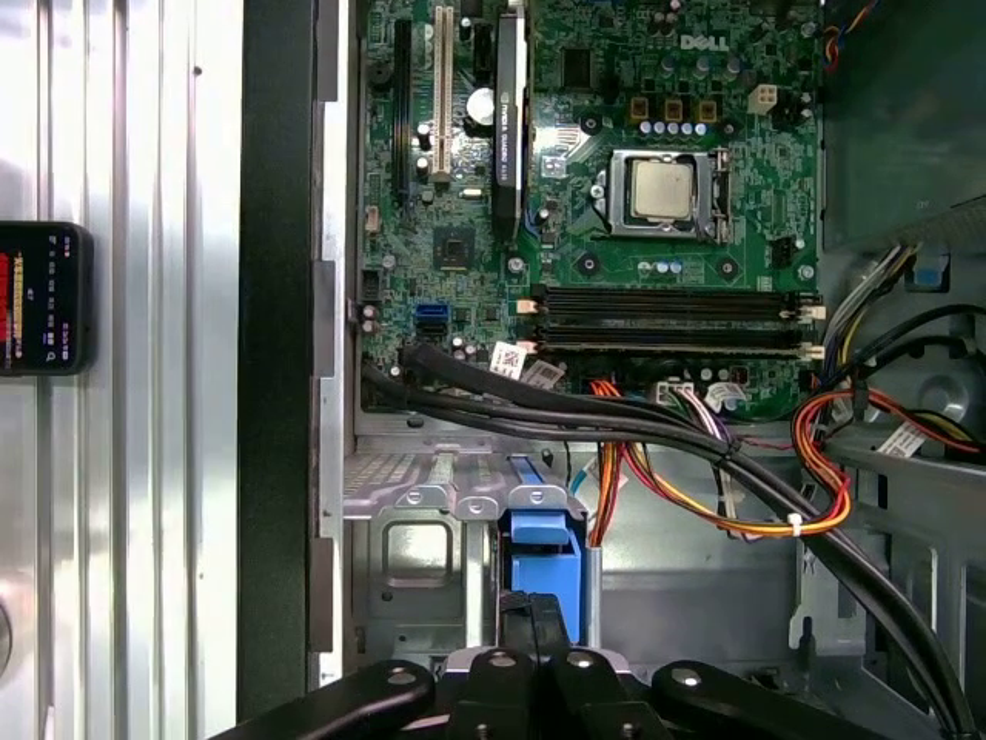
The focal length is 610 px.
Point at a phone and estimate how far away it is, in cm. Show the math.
Pixel: (45, 298)
Edge pixels: (46, 222), (46, 375)
Apparent size = 375 - 222 = 153 px
Actual size ≈ 7.9 cm
Depth = focal length * actual size / apparent size = 610 * 7.9 / 153 = 31.5 cm
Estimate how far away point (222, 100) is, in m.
0.330
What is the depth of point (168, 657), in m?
0.331
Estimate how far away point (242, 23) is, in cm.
16.0
